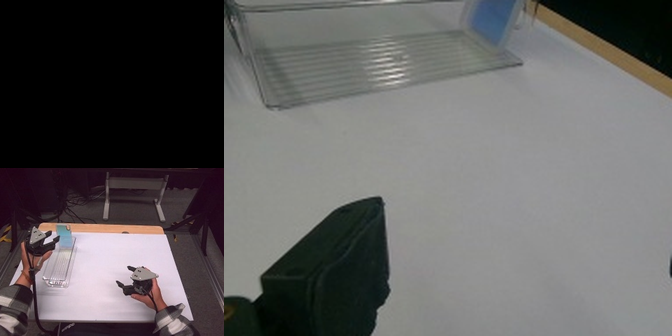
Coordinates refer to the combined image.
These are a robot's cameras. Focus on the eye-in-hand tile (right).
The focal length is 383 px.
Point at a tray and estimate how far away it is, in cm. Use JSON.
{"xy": [354, 66], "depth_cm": 34.5}
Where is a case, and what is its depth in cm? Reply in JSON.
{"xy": [495, 4], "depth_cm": 39.2}
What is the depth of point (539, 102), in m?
0.357
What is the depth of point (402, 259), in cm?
21.0
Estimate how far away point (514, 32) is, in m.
0.468
